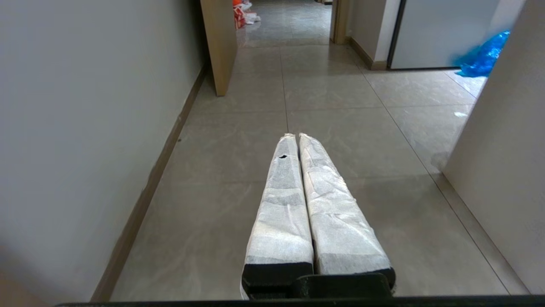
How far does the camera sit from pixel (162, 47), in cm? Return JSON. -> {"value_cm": 134.7}
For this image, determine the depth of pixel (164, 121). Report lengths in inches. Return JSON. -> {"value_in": 53.1}
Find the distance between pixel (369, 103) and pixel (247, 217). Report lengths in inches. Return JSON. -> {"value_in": 44.0}
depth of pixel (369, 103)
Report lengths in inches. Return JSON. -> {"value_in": 68.0}
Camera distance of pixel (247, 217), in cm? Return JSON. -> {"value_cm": 106.3}
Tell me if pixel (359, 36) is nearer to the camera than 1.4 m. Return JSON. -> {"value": false}
